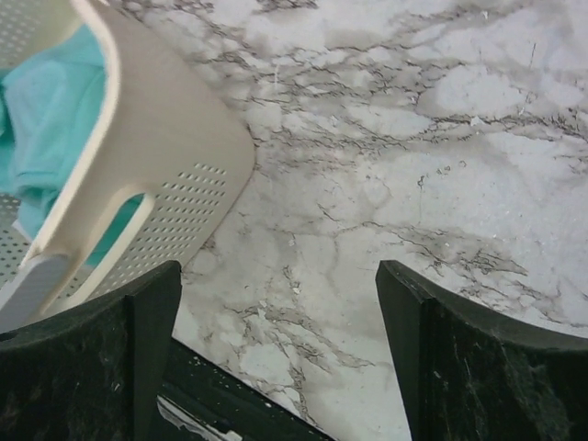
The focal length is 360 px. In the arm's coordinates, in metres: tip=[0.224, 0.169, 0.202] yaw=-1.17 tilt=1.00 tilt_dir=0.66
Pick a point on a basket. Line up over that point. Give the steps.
Basket: at (166, 142)
Where the gripper would land: (362, 256)
Error right in the image ≈ -0.097 m
Error up in the image ≈ 0.075 m
Image right, in the arm's axes = (cos(yaw), sin(yaw)) = (cos(-1.17), sin(-1.17)) = (0.390, -0.921)
Image up, in the arm's axes = (-sin(yaw), cos(yaw)) = (0.921, 0.390)
Move = error right × image right + error up × image up = -0.097 × (0.390, -0.921) + 0.075 × (0.921, 0.390) = (0.031, 0.119) m
Target = tip + move = (0.224, 0.169) + (0.031, 0.119) = (0.255, 0.288) m
Length of the move = √(0.031² + 0.119²) = 0.123 m
Lined up to begin with (within 0.02 m)? 0.123 ≥ 0.02, so no
